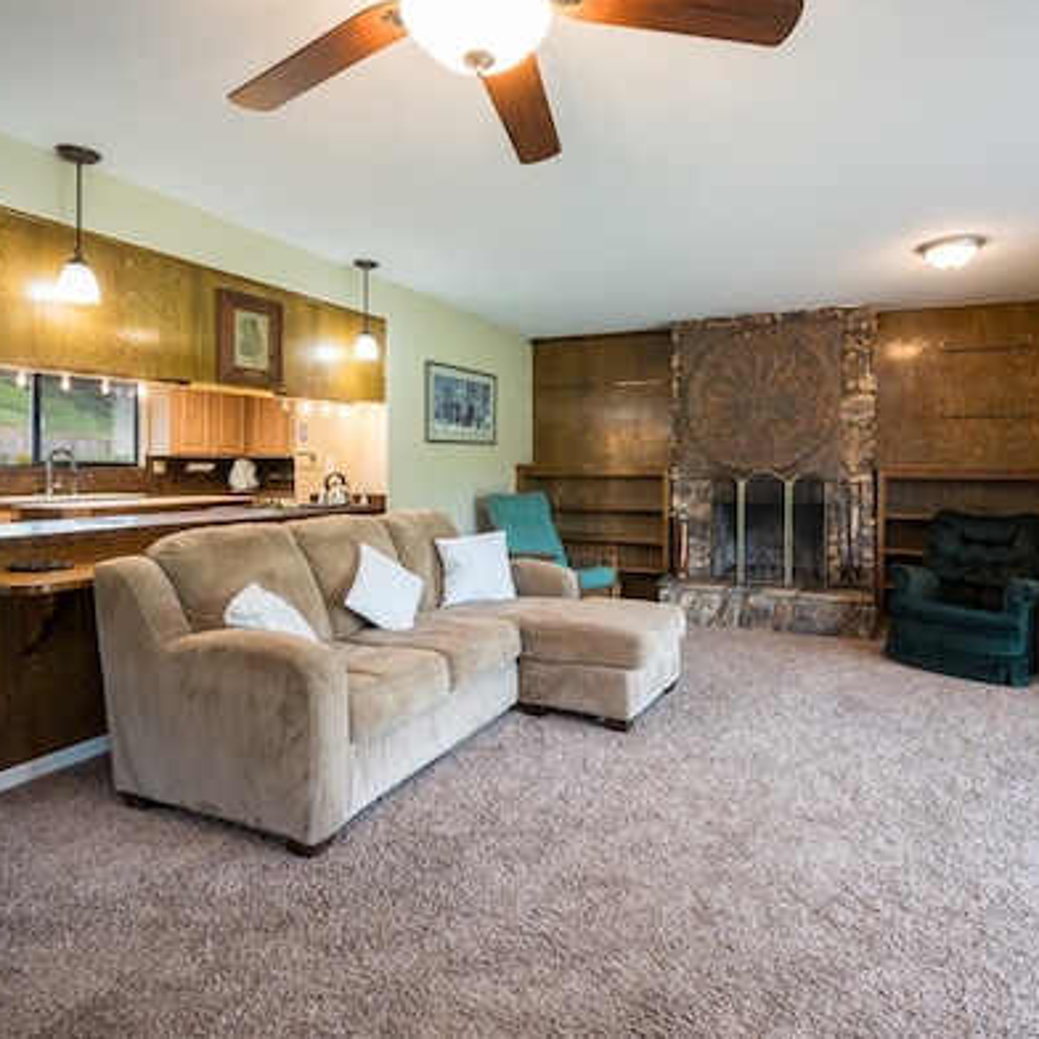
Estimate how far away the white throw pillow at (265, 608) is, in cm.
257.0
